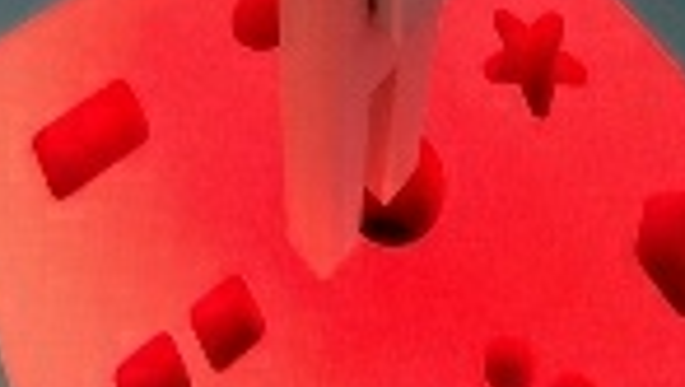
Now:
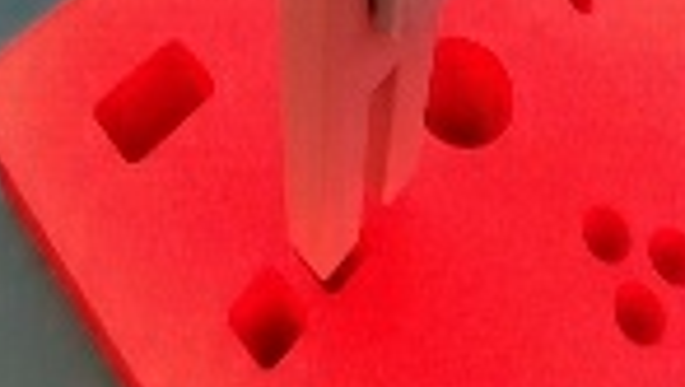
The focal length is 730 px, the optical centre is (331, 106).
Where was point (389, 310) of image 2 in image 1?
out of view
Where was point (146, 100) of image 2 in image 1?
[92, 132]
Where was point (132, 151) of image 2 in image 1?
[78, 177]
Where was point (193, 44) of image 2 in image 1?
[138, 87]
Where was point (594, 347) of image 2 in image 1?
out of view
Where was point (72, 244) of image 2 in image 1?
out of view
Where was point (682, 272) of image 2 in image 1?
out of view
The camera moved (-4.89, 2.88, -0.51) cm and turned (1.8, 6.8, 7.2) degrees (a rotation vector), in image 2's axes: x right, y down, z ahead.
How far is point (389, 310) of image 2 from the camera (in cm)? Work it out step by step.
In image 1: out of view, so can't triangulate
Depth by eye ≈ 20.5 cm
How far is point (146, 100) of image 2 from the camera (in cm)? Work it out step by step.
In image 1: (92, 132)
Lens distortion: small
Corrected for the turn = (92, 132) rotated by (-1.8, -6.8, -7.2) degrees = (-2, 194)
Shift in x = -2 − 146 = -148 px
Pixels from centre = -2 − 331 = -333 px
Depth = (focal length × move right − pixels from centre × move ahead) ÷ shift = (730 × (-4.89) − (-333) × (-0.51)) ÷ (-148) = (-3569.7 − 169.83) ÷ (-148) = -3739.53 ÷ (-148) = 25.3 cm
